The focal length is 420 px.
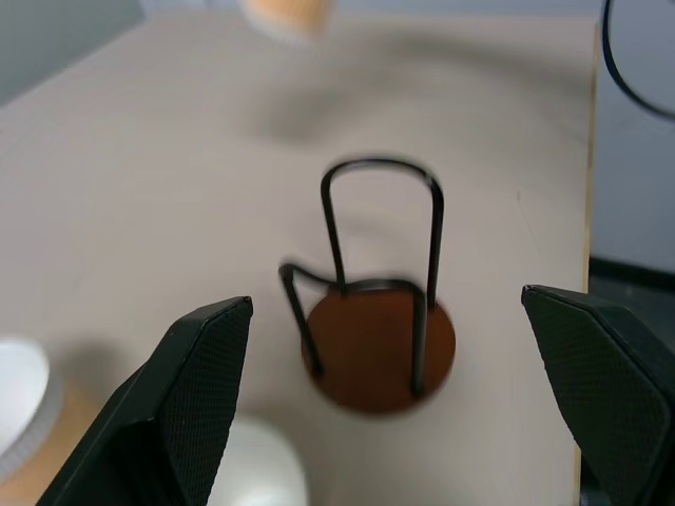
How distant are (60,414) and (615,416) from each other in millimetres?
237

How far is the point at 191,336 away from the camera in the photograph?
7.5 cm

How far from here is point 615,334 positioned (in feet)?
0.23

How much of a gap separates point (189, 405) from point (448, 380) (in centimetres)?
22.0

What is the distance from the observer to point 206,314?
0.09 metres

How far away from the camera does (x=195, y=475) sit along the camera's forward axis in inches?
2.70

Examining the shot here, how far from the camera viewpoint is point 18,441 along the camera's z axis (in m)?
0.19

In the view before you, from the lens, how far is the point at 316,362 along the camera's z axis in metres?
0.27

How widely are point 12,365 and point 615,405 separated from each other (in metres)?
0.26

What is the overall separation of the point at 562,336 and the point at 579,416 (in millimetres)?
16

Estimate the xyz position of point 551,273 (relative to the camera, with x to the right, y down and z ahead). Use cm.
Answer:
(16.0, 1.4, 30.9)

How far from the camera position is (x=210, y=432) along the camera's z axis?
0.08 metres

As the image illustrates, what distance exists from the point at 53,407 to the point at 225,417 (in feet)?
0.56

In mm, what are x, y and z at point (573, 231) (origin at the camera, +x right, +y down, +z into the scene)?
(191, -19, 334)

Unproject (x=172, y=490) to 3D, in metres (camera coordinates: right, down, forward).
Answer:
(-0.026, 0.037, 0.064)

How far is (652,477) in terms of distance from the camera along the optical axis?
62 millimetres

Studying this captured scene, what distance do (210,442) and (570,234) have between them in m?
0.34

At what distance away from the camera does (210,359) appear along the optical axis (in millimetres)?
77
